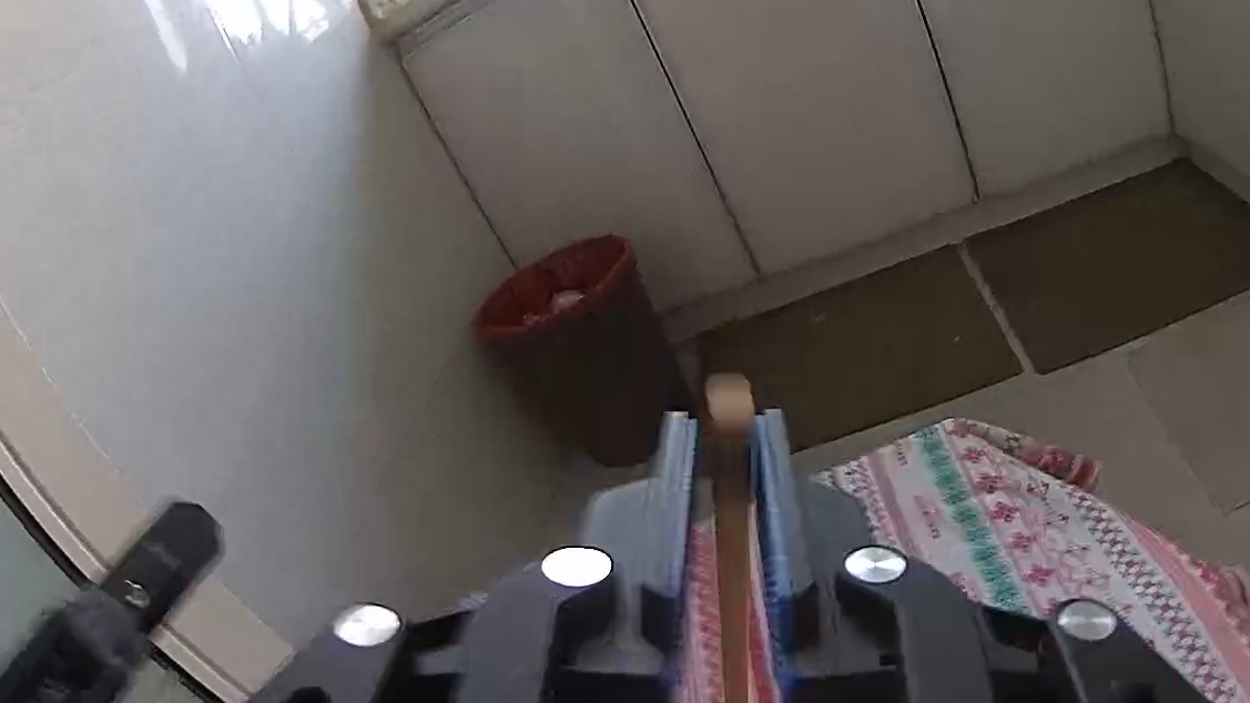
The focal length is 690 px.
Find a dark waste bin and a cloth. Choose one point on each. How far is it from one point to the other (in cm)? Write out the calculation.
Dark waste bin: pixel (572, 326), depth ≈ 92.5 cm
Cloth: pixel (998, 506), depth ≈ 42.0 cm
Difference across the image ≈ 40.4 cm
Depth difference = 92.5 - 42.0 = 50.5 cm
Straight-line distance = √(difference across the image² + depth difference²) = √(40.4² + 50.5²) = 64.7 cm
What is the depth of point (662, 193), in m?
1.131
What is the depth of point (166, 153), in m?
0.529
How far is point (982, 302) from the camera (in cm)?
103.0
